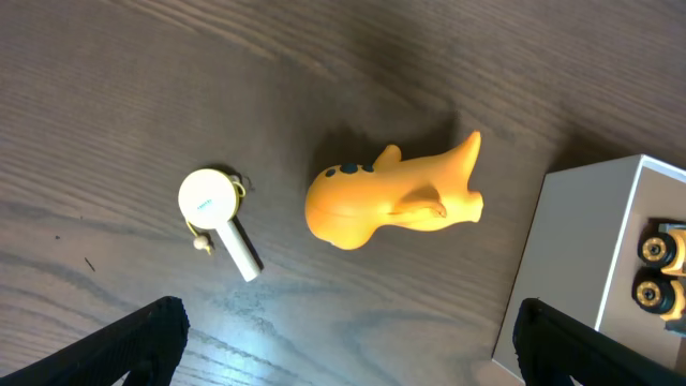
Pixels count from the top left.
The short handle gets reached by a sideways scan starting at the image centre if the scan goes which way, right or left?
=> Left.
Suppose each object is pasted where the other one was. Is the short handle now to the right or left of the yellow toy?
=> Right.
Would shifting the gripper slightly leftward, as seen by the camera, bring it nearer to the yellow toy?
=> No.
